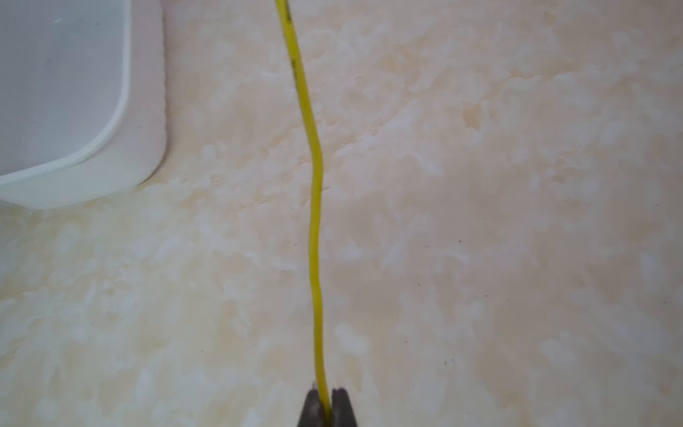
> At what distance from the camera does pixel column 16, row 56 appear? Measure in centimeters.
29.2 centimeters
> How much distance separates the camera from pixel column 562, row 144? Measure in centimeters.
24.1 centimeters
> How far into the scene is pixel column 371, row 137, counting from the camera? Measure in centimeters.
25.6 centimeters
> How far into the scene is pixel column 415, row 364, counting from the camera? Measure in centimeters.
19.6 centimeters
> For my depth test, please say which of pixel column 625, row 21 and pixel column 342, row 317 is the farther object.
pixel column 625, row 21
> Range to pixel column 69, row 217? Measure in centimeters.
25.2 centimeters
